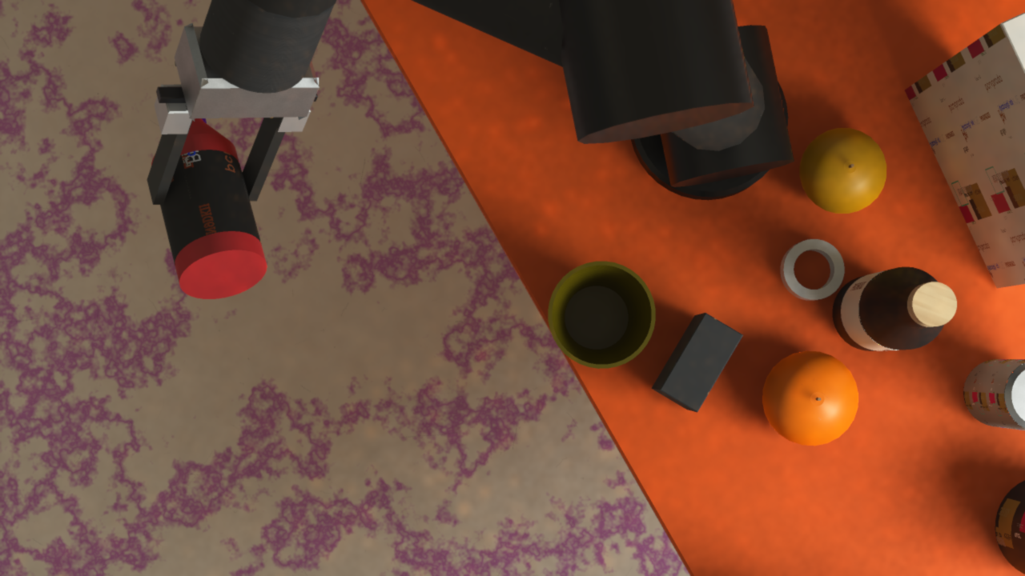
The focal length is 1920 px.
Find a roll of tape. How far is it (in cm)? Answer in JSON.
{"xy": [833, 262], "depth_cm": 150.5}
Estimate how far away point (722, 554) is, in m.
1.51
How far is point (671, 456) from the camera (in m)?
1.52
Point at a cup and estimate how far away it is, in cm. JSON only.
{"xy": [601, 314], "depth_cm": 151.7}
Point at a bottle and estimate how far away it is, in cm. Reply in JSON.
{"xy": [211, 218], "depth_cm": 126.9}
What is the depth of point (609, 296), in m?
1.52
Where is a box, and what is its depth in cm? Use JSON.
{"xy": [697, 362], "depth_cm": 143.4}
